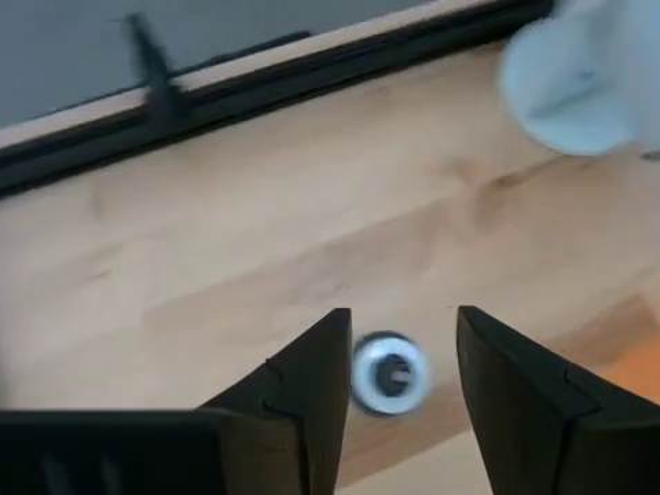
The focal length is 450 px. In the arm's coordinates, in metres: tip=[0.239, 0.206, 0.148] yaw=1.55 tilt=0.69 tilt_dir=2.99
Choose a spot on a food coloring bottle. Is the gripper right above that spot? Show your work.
Food coloring bottle: at (387, 374)
Going straight down, the gripper lands at: (378, 355)
Offset right in the picture ≈ 0.004 m
Offset up in the picture ≈ -0.007 m
Picture right, in the arm's axes = (cos(yaw), sin(yaw)) = (cos(1.55), sin(1.55)) = (0.021, 1.000)
Picture up, in the arm's axes = (-sin(yaw), cos(yaw)) = (-1.000, 0.021)
Move = offset right × picture right + offset up × picture up = 0.004 × (0.021, 1.000) + (-0.007) × (-1.000, 0.021) = (0.007, 0.004) m
Target = tip + move = (0.239, 0.206) + (0.007, 0.004) = (0.246, 0.210) m
Distance to move = √(0.007² + 0.004²) = 0.008 m
Lined up (within 0.02 m)? 0.008 < 0.02, so yes
